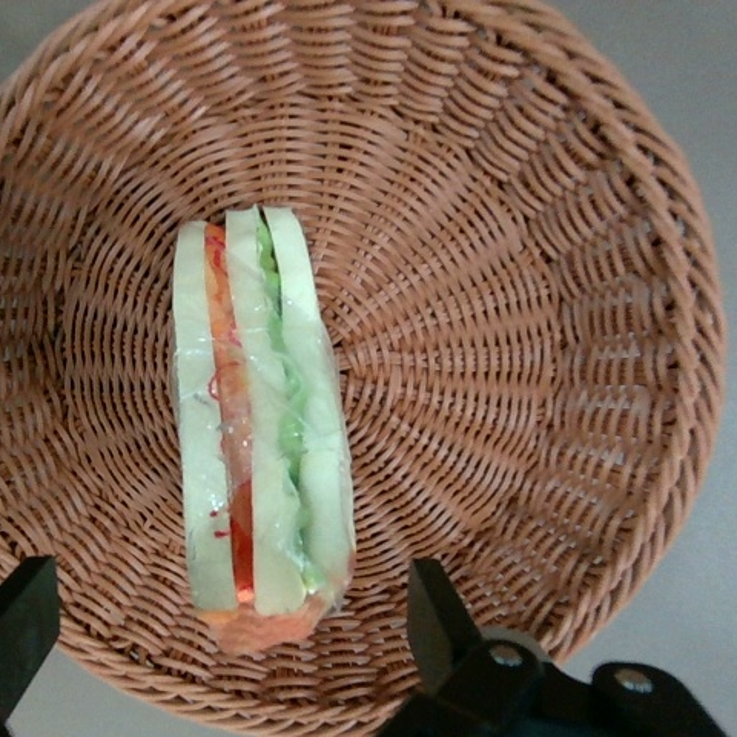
[request] How far sideways must you move the gripper to be aligned with the basket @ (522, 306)? (in cm) Leave out the unit. Use signs: + is left.
[reply] -11.0
[request] How far sideways must you move the gripper to be aligned with the sandwich? (in cm) Leave out the unit. Positive means left.
[reply] -0.5
[request] Depth reading at the basket? (in cm) Leave out the unit.
[reply] 24.1
